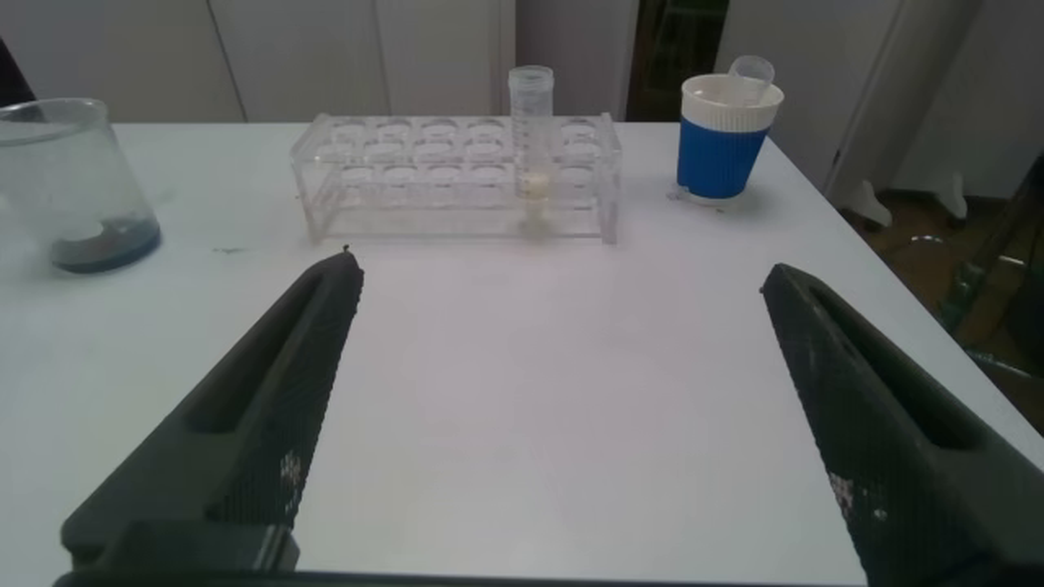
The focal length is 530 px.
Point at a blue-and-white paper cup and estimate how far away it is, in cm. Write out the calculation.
Pixel: (723, 129)
Opposite edges: (681, 137), (762, 142)
Apparent size = sqrt((762 - 681)**2 + (142 - 137)**2) = 81 px
Real size ~ 6.3 cm
Distance = focal length * real size / apparent size = 530 * 6.3 / 81 = 41.2 cm
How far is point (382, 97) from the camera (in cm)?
135.0
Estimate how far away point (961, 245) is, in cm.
160.7
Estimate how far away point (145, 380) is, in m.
0.30
